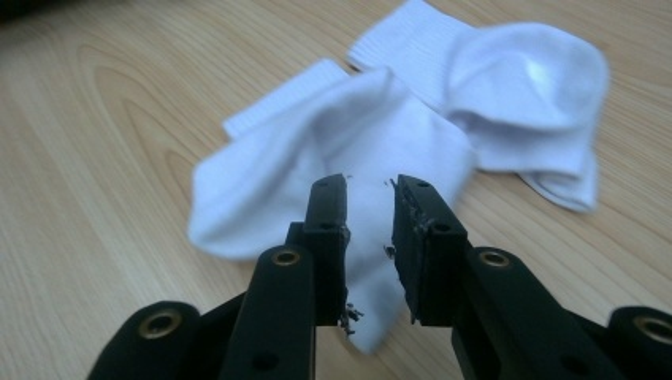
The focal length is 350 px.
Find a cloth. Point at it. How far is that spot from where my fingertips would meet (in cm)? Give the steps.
Where the fingertips would meet: pixel (362, 209), depth ~ 11.2 cm
Cloth: pixel (512, 78), depth ~ 15.6 cm
Forward = object depth - fingertip depth = 15.6 - 11.2 = 4.4 cm
Right of the fingertips ~ 7.2 cm
Down from the fingertips ~ -5.7 cm
Total distance = sqrt(forward**2 + right**2 + down**2) = sqrt(4.4**2 + 7.2**2 + (-5.7)**2) = 10.2 cm
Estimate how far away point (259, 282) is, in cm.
6.3
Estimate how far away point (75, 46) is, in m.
0.219
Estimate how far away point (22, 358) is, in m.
0.130
